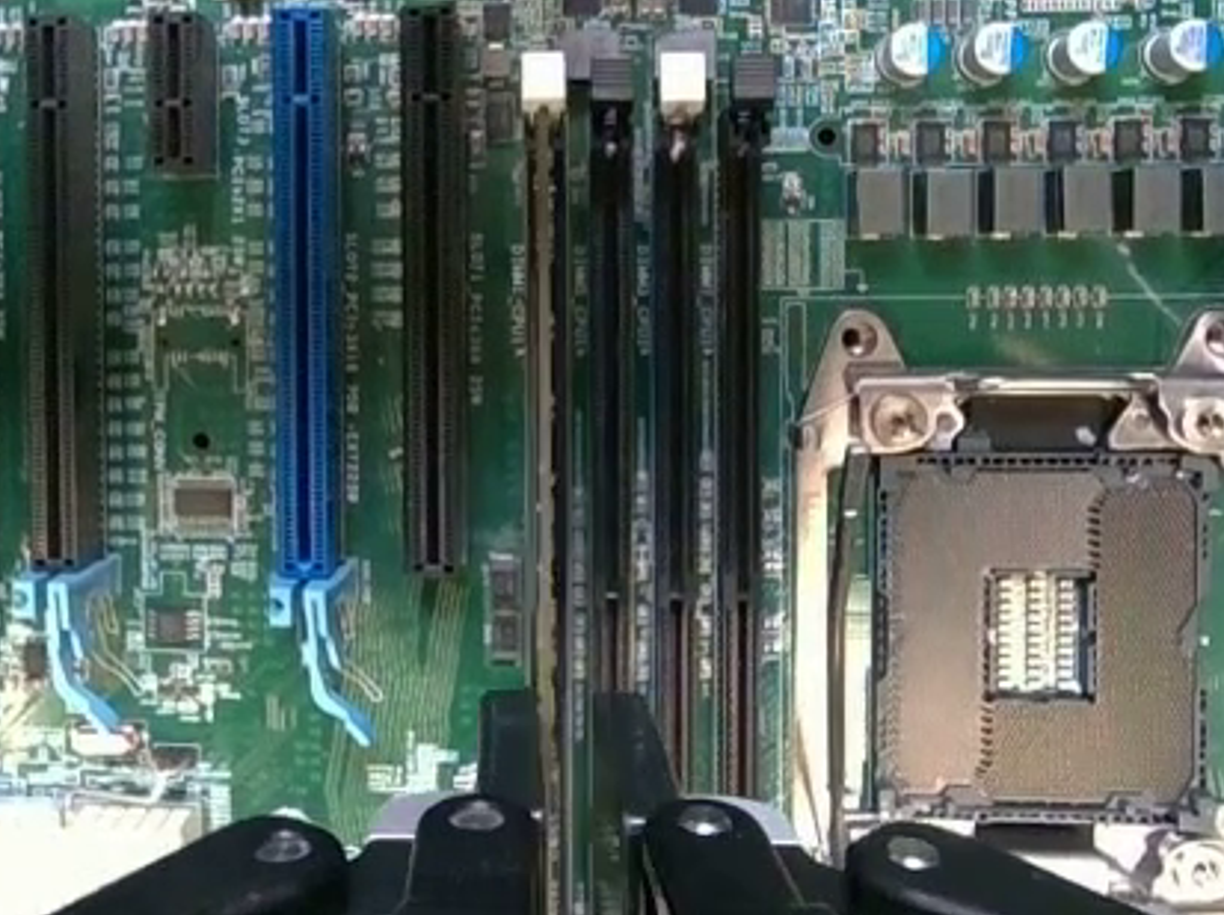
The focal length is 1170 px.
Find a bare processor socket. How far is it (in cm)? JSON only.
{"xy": [1041, 632], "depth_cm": 18.4}
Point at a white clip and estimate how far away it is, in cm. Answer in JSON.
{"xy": [546, 75], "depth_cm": 17.2}
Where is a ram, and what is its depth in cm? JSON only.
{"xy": [558, 451], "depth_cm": 18.8}
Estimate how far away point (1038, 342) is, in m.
0.185
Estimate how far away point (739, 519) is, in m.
0.187
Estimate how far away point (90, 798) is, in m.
0.195
